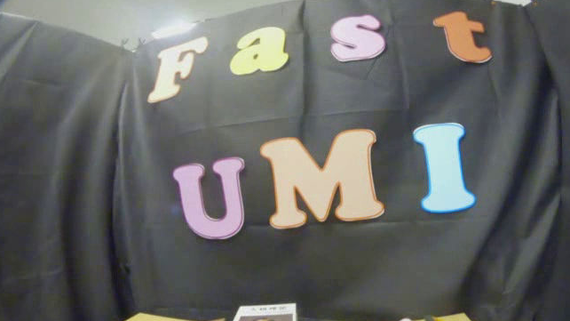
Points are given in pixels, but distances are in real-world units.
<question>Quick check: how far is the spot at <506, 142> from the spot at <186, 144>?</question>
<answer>about 1179 mm</answer>
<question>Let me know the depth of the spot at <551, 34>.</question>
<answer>about 711 mm</answer>
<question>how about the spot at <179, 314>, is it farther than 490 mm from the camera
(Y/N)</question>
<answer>Y</answer>
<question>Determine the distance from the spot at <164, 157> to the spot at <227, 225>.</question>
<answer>about 433 mm</answer>
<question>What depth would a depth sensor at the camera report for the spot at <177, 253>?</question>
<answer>about 1060 mm</answer>
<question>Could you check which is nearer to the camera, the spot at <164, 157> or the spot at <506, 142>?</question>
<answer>the spot at <506, 142></answer>
